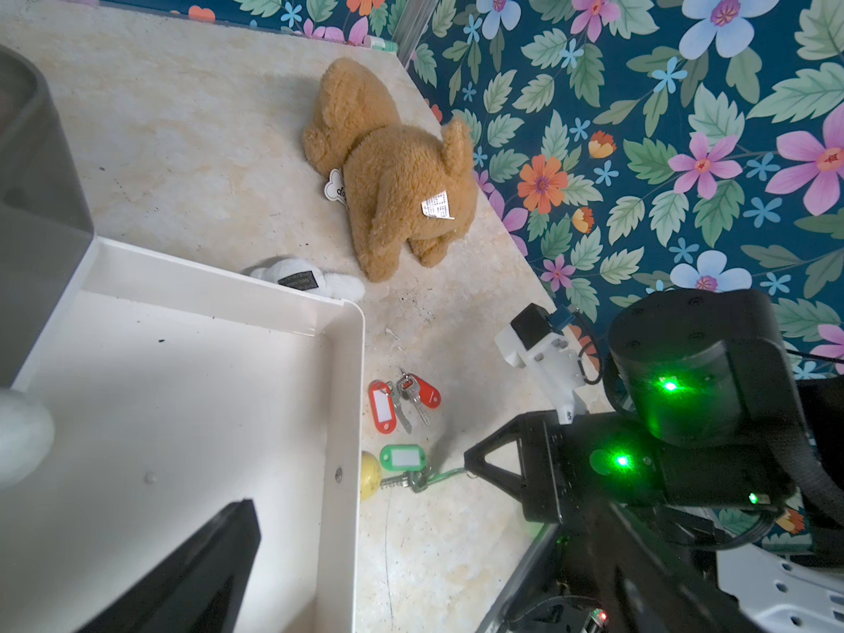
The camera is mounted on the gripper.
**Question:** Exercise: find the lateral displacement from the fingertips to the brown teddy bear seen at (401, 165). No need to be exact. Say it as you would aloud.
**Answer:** Twenty-six millimetres to the left.

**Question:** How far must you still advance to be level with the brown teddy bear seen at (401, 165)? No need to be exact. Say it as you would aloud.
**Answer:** Three hundred one millimetres.

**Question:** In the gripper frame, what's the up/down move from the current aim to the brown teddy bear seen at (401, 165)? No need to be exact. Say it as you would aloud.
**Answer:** Fifty-eight millimetres up.

